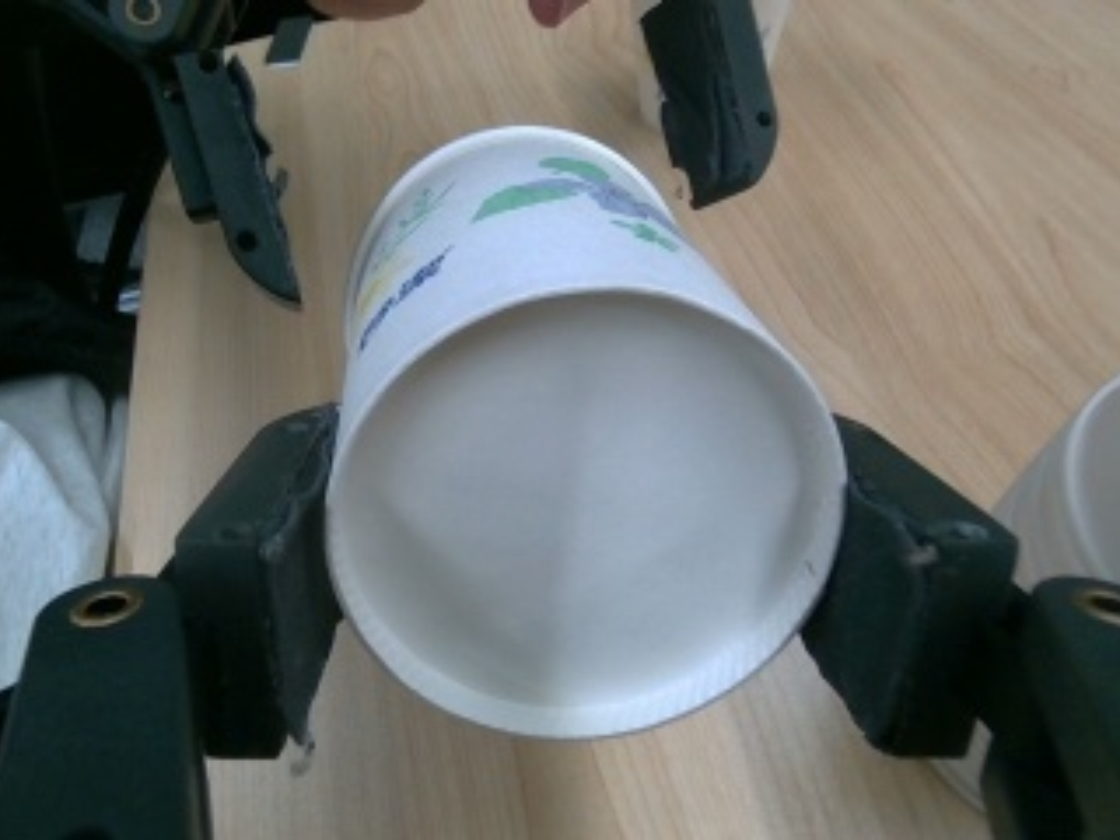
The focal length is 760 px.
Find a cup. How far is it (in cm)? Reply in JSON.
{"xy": [586, 484], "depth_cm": 7.8}
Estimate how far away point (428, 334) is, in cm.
7.1
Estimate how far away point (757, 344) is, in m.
0.072
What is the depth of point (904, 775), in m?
0.188
